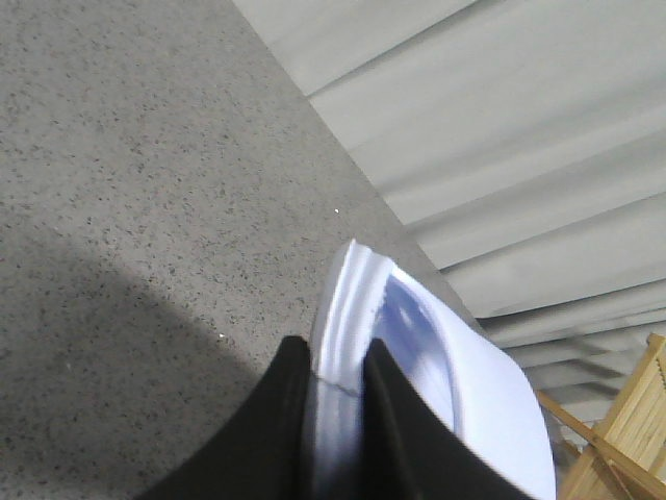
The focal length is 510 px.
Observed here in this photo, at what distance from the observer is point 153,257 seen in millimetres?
316

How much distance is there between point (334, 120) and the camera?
60.1 centimetres

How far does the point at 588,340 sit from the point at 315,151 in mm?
749

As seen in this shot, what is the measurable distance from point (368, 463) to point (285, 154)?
428 millimetres

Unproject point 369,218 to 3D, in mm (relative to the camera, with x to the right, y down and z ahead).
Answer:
(45, -14, 637)

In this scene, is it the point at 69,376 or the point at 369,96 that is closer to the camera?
the point at 69,376

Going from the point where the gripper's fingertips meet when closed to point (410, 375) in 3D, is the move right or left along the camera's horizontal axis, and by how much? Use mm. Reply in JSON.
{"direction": "right", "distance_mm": 23}

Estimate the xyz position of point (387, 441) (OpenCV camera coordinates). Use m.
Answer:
(0.008, 0.031, 0.076)

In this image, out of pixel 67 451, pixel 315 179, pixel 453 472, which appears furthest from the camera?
pixel 315 179

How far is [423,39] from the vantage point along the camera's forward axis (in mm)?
521

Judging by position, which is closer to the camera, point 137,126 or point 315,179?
point 137,126

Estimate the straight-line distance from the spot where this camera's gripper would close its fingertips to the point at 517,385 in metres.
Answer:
0.092

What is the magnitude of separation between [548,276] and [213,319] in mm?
635

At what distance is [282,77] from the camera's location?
54.1cm

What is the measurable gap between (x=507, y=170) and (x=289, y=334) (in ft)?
1.226

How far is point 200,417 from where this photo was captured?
0.312m

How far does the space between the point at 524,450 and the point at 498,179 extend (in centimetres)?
53.0

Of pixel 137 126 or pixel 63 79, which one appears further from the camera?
pixel 137 126

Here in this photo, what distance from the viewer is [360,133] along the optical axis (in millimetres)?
615

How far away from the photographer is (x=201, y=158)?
38.4 centimetres

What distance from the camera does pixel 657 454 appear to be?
1.100 m

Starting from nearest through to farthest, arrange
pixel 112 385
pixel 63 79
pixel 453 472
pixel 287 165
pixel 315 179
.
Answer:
pixel 453 472
pixel 112 385
pixel 63 79
pixel 287 165
pixel 315 179

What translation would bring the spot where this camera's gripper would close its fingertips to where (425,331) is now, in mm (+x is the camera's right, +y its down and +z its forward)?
(28, -2, 39)

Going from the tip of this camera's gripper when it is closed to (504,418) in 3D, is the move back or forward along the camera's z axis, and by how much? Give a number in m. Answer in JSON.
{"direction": "forward", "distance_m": 0.042}

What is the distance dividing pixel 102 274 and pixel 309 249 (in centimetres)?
22.8

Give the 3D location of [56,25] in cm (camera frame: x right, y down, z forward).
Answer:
(-16.3, -12.0, 30.5)

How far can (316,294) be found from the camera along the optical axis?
47.2cm
